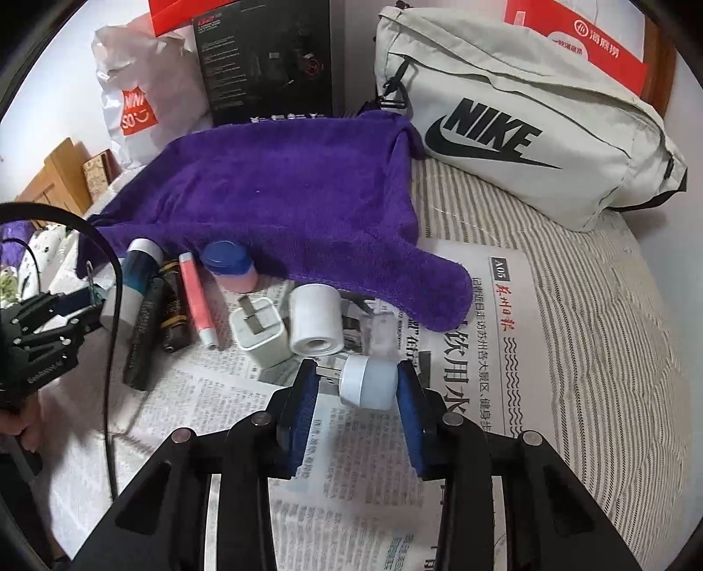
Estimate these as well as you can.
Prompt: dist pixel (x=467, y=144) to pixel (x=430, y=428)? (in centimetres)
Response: 26.4

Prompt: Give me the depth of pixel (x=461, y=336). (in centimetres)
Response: 15.4

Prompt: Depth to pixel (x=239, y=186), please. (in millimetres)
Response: 242

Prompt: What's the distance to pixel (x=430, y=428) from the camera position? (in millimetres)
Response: 68

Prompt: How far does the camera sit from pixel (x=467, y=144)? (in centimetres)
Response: 22.4

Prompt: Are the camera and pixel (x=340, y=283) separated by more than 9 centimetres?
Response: Yes.

